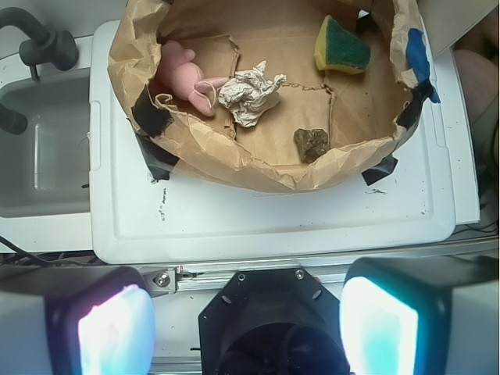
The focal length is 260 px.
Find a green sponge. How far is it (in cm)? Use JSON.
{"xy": [341, 45], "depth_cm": 25.4}
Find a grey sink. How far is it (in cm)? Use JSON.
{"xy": [44, 152], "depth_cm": 39.0}
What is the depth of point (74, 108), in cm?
38.3
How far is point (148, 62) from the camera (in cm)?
19.7
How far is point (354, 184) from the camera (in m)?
0.288
